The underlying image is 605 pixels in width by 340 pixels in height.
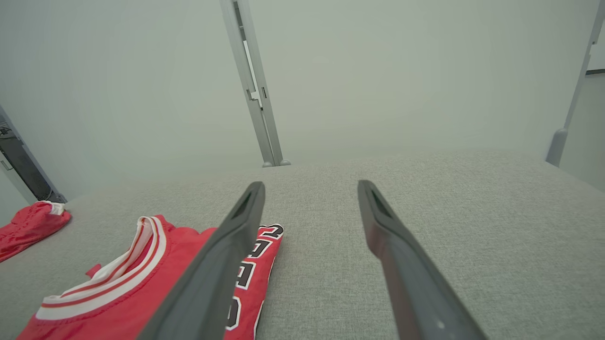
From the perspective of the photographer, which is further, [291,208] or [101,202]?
[101,202]

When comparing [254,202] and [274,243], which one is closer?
[254,202]

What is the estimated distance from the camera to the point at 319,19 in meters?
0.65

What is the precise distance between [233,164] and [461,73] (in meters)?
0.81

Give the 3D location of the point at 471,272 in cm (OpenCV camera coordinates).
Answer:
(16.1, 9.9, 21.8)

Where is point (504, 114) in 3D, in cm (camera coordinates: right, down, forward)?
(64.1, -17.2, 72.2)

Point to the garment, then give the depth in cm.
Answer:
(141, 279), 23.7 cm

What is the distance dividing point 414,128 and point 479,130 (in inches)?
8.17

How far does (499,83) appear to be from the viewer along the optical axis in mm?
683

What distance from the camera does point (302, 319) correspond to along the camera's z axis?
206 mm

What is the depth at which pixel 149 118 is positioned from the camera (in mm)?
827

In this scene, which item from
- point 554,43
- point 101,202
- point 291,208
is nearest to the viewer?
point 291,208

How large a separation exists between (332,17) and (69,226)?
78.2cm

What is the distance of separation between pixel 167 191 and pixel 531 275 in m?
0.56

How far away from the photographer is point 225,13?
665mm

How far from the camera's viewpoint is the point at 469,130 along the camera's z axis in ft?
2.47

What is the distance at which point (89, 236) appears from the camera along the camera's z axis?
0.38 m

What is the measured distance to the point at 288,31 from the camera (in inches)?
26.37
